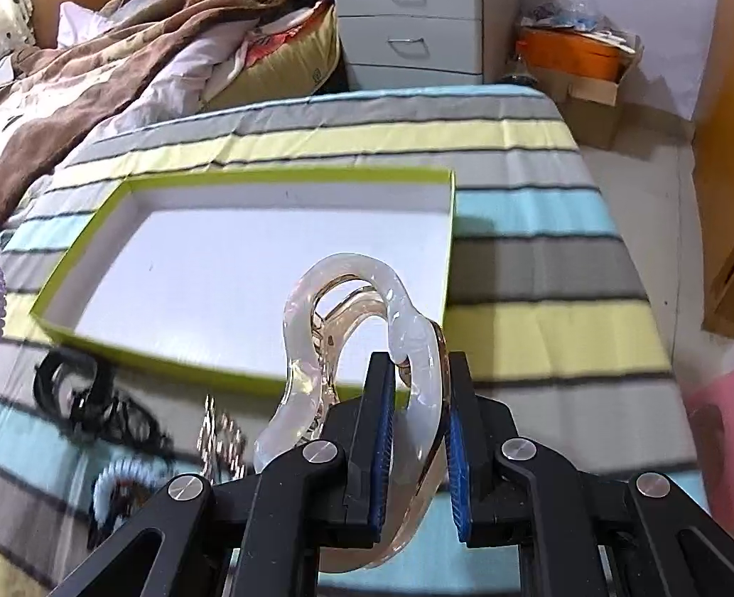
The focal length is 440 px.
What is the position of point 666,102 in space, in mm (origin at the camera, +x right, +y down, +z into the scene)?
(955, -617, 1060)

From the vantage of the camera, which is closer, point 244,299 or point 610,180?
point 244,299

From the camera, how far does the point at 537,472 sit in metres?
0.068

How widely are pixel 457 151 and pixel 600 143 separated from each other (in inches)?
40.01

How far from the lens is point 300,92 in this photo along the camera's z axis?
99.4 centimetres

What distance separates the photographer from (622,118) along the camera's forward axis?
117.1 centimetres

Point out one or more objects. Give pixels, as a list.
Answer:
- pale-blue beaded ring (122, 480)

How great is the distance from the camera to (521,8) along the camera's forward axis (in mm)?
1053

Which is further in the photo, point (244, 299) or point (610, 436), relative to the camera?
point (244, 299)

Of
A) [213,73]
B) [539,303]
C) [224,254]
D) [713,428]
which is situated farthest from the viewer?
[213,73]

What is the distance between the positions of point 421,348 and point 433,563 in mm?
108

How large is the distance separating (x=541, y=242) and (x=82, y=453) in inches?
12.29

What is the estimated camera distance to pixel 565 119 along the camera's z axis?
1.064m

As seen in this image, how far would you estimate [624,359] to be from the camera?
198 millimetres

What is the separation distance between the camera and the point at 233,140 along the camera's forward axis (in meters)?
0.400

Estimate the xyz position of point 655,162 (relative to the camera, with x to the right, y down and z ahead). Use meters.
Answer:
(0.846, -0.389, 1.040)

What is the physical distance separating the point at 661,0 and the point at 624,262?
123.8cm

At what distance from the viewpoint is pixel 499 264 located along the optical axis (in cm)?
25.3
